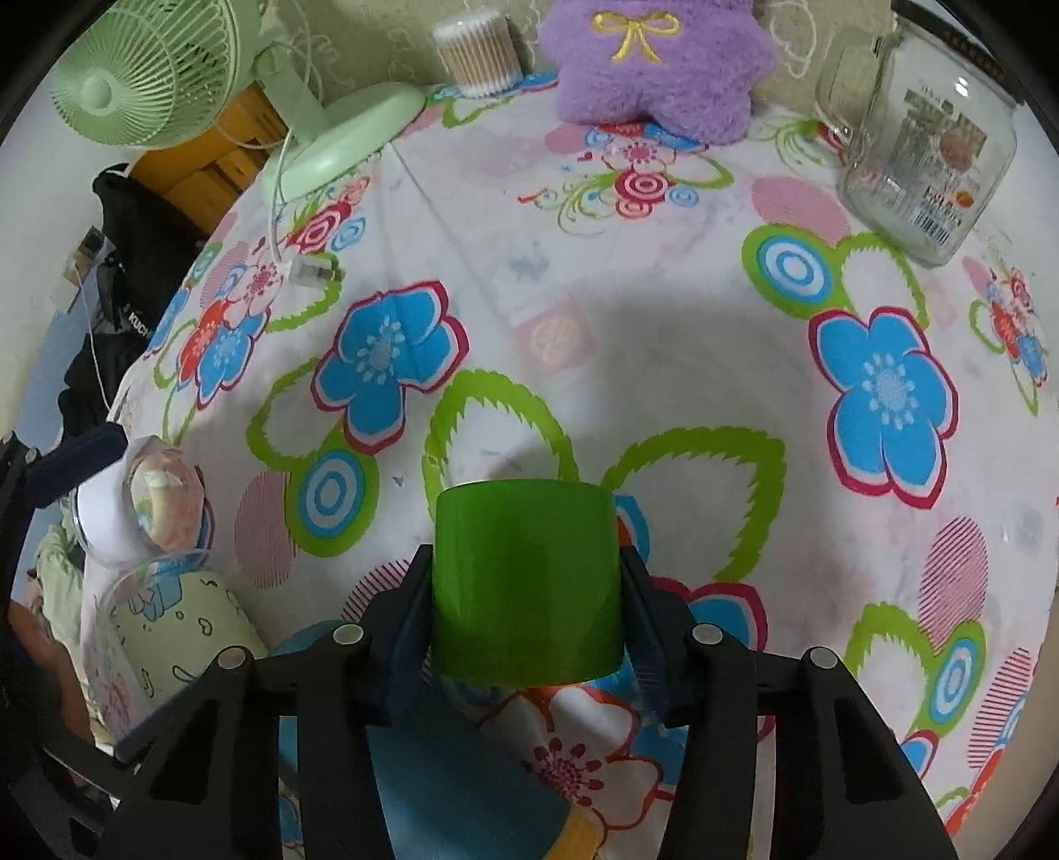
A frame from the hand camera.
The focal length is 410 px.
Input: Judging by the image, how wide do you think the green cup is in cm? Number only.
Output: 4.5
